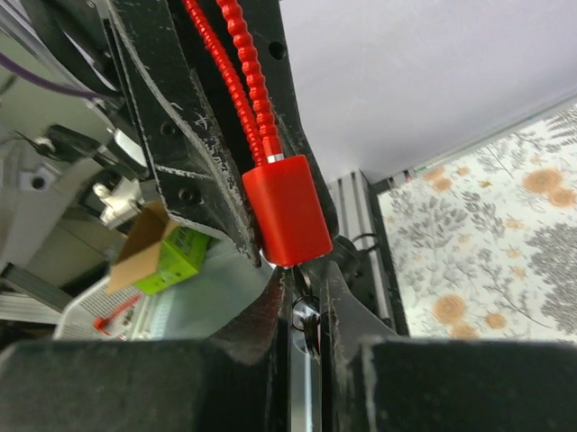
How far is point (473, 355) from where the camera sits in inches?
1.27

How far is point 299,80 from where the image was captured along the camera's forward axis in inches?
25.46

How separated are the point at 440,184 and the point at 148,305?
673 mm

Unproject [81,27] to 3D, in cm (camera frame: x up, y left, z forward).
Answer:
(10.5, 11.4, 22.2)

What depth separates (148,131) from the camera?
0.169 m

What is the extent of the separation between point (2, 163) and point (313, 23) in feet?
1.728

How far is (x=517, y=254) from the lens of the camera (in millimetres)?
459

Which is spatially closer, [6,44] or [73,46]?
[73,46]

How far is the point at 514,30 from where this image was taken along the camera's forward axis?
1.886ft

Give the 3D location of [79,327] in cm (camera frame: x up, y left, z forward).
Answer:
(-33.1, 61.8, 118.1)

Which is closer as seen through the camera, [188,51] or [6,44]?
[188,51]

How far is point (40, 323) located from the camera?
222.7 cm

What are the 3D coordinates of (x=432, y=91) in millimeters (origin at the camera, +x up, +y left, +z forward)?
(211, -243, 646)

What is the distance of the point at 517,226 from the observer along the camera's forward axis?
48.3cm

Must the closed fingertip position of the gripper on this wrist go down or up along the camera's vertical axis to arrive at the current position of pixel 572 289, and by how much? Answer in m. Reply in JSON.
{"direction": "down", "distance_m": 0.059}

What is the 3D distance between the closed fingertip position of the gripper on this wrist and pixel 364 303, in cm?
39.9

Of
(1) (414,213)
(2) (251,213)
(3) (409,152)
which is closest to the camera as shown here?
(2) (251,213)

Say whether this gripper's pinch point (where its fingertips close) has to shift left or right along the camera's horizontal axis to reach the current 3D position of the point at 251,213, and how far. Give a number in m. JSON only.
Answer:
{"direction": "left", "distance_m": 0.019}

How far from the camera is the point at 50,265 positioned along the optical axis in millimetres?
2631

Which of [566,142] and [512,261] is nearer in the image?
[512,261]

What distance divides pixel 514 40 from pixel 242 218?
0.648m

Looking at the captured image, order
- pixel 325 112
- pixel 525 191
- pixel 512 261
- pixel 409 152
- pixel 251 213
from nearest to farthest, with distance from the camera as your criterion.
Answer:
1. pixel 251 213
2. pixel 512 261
3. pixel 525 191
4. pixel 325 112
5. pixel 409 152

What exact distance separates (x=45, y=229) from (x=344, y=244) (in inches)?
88.96

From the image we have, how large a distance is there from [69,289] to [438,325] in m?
2.804

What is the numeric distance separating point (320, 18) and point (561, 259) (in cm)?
46.0

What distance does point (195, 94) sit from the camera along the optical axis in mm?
142

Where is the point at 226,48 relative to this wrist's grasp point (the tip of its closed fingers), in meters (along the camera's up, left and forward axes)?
(0.089, 0.032, 0.012)
